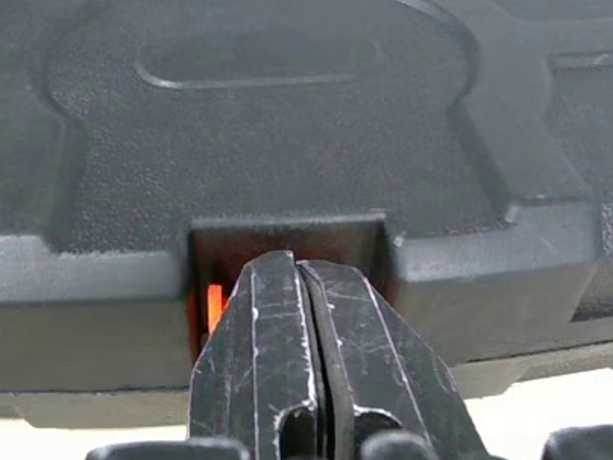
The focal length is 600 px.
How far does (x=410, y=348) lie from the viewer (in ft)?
0.255

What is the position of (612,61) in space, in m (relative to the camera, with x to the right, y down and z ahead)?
(0.074, -0.041, 0.153)

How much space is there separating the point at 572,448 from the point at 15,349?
9.5 centimetres

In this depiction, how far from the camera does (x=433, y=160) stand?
12.2 centimetres

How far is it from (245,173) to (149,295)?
1.20 inches

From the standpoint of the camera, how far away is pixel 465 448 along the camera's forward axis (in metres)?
0.062

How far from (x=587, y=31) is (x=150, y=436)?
0.490ft

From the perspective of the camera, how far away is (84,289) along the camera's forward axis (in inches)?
3.92

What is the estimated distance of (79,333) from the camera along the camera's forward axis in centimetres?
10.6

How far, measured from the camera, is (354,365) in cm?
7.0

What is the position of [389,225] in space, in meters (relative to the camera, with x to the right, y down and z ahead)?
(0.015, -0.001, 0.110)

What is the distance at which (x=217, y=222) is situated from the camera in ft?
0.349

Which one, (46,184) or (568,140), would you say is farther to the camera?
(568,140)

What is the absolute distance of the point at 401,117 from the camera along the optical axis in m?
0.131

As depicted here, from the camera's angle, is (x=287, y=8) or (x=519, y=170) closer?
(x=519, y=170)

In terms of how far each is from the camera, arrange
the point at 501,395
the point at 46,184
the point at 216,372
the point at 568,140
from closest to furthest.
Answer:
the point at 216,372 < the point at 46,184 < the point at 568,140 < the point at 501,395

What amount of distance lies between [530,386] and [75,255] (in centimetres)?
12.3

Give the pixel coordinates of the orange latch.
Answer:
(213, 307)
